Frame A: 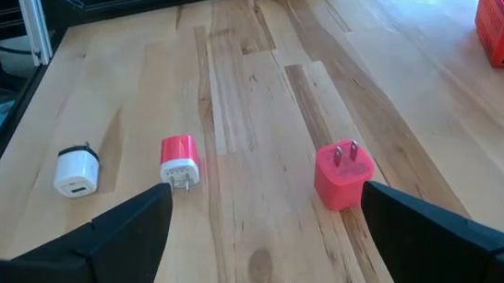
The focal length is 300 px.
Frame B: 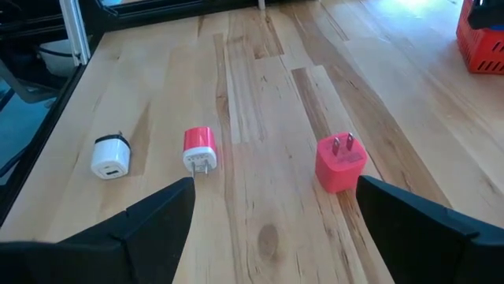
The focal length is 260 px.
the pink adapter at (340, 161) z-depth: 20cm.
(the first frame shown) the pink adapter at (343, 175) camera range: 20cm.
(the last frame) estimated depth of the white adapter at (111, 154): 25cm.
